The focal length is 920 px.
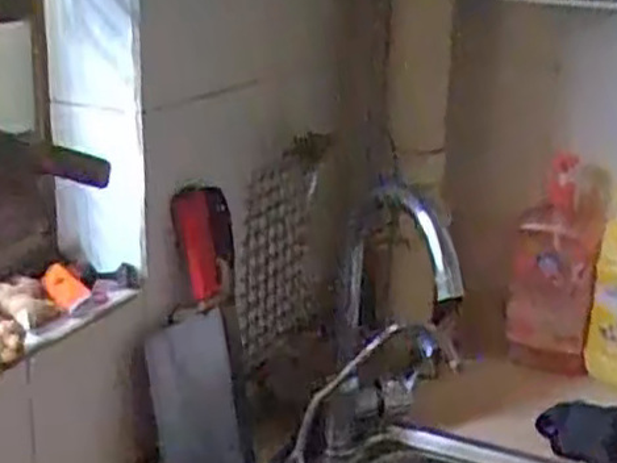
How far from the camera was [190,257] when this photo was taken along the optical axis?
3.122ft

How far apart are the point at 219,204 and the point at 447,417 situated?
434mm

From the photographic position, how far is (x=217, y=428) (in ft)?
2.995

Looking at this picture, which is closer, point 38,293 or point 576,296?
point 38,293

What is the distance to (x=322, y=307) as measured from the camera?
1.131 meters

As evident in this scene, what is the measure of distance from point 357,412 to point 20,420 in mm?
365

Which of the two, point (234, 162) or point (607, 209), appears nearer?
point (234, 162)

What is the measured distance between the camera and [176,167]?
877mm

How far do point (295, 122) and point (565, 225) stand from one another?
1.158ft

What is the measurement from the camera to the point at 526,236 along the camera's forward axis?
111.8 cm

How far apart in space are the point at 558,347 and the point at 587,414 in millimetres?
128

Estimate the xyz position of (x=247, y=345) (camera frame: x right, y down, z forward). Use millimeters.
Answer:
(-67, 127, 1043)

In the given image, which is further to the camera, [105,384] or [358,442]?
[358,442]

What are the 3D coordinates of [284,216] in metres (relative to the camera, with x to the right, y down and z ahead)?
(-0.027, -0.018, 1.059)

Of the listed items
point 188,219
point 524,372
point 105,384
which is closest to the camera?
point 105,384

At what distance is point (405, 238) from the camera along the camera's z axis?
1.190 metres

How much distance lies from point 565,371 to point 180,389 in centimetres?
52.3

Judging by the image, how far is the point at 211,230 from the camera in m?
0.960

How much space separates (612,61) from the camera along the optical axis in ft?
3.419

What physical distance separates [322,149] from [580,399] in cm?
42.5

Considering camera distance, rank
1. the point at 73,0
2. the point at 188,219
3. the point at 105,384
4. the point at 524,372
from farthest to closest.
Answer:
the point at 524,372, the point at 188,219, the point at 105,384, the point at 73,0

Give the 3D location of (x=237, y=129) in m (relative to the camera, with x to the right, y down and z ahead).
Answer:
(-0.071, -0.103, 0.936)

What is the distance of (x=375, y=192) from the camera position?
113.5 cm
